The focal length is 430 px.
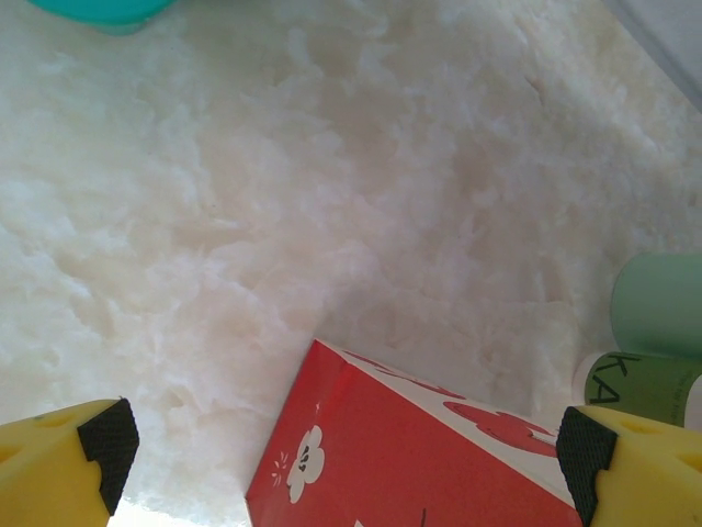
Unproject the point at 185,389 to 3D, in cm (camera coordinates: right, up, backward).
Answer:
(-9.3, -7.2, -25.2)

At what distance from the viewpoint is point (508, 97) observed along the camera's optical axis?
340 millimetres

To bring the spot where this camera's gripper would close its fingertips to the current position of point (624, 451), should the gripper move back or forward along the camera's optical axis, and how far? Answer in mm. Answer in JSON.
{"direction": "back", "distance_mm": 20}

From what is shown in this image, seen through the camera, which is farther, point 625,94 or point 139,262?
point 625,94

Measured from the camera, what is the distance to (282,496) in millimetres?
228

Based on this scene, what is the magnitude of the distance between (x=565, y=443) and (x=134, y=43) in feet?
0.898

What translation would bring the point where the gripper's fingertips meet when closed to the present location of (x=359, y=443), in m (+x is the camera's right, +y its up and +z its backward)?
(0.006, -0.046, -0.102)

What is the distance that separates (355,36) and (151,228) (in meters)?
0.183

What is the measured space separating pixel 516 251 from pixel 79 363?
0.311 metres

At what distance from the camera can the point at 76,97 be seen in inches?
8.98

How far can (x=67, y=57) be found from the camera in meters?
0.226

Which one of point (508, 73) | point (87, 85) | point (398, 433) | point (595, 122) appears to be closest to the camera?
point (398, 433)

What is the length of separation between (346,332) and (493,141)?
0.616 feet

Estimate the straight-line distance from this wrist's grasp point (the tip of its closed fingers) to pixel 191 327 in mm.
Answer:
183

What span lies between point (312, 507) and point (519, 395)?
0.713ft

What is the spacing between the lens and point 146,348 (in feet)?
0.800

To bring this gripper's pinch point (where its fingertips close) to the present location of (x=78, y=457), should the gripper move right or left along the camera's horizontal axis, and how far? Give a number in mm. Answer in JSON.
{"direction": "left", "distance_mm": 48}

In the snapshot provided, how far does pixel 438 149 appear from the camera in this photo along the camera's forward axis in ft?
1.037

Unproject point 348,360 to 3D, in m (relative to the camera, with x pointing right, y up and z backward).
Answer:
(0.003, -0.051, -0.237)

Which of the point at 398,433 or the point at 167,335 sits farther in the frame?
the point at 167,335

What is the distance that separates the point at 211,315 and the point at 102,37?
16.4 centimetres

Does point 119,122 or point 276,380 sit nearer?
point 119,122

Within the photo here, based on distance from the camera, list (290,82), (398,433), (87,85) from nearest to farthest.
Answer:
(398,433)
(87,85)
(290,82)

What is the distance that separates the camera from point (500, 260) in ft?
1.116

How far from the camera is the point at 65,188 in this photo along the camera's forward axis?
0.745ft

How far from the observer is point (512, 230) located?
34.5 centimetres

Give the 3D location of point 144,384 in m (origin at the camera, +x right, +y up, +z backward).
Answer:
(-0.113, -0.067, -0.244)
